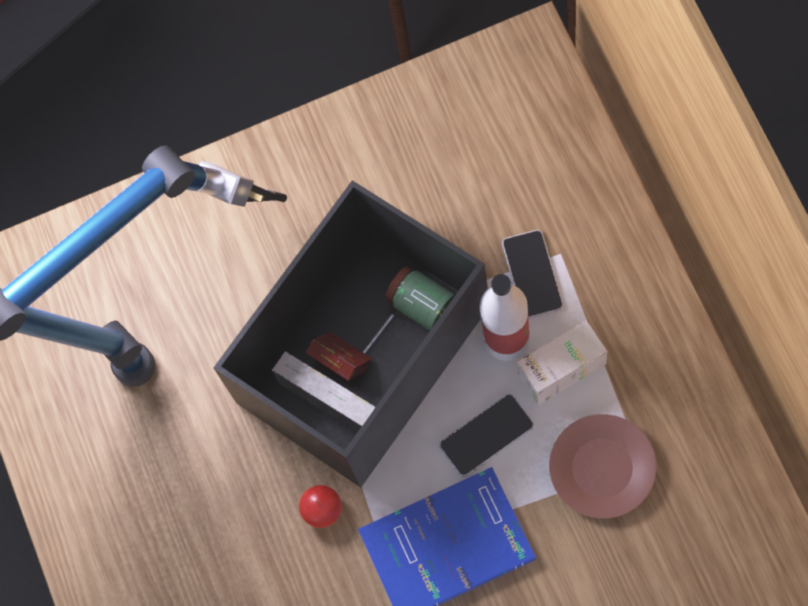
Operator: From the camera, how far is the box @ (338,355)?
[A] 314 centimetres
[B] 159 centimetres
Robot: [A] 314 centimetres
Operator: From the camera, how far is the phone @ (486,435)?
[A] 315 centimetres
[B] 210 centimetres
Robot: [A] 315 centimetres
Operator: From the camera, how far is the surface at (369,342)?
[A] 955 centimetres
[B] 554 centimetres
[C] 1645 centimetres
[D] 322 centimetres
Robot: [D] 322 centimetres
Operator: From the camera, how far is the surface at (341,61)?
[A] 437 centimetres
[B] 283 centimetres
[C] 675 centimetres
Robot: [A] 437 centimetres
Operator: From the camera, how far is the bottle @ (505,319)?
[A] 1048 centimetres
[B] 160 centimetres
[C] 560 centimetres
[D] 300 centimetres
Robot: [D] 300 centimetres
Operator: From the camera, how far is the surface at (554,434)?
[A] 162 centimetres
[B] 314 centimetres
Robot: [B] 314 centimetres
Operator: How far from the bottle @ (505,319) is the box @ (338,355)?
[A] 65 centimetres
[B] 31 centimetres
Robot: [B] 31 centimetres
